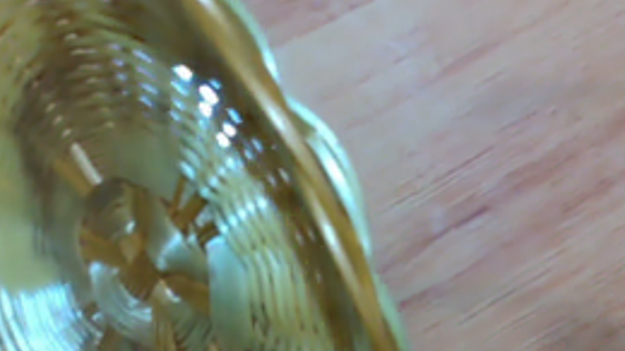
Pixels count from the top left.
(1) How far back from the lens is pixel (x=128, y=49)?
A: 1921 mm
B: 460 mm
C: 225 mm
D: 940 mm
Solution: C
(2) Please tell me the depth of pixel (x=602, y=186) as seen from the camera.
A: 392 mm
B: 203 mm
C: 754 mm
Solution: A
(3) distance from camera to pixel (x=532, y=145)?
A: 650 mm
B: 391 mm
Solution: B
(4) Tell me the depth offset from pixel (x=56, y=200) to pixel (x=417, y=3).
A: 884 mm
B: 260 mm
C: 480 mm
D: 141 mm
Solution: D
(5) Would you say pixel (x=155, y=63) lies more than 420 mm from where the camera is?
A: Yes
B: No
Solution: B
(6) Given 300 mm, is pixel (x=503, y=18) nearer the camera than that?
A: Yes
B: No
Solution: B
